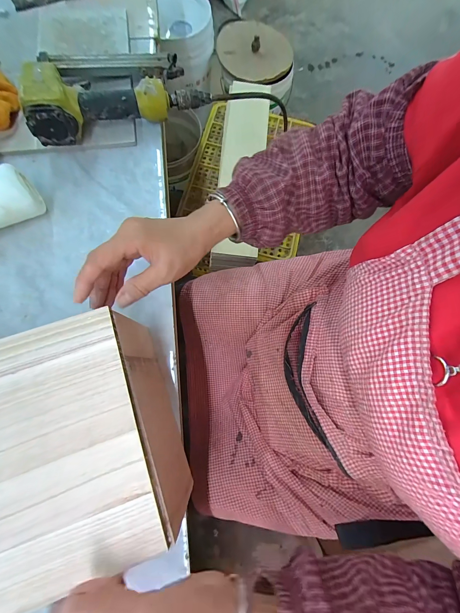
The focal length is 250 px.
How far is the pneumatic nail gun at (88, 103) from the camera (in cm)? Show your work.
Edges: (20, 74), (213, 101)
Physical span ≈ 30.0 cm
Span in the image = √((213 - 20)² + (101 - 74)²) = 195 px
Depth = focal length · physical span / span in the image = 250 · 30.0 / 195 = 38.5 cm
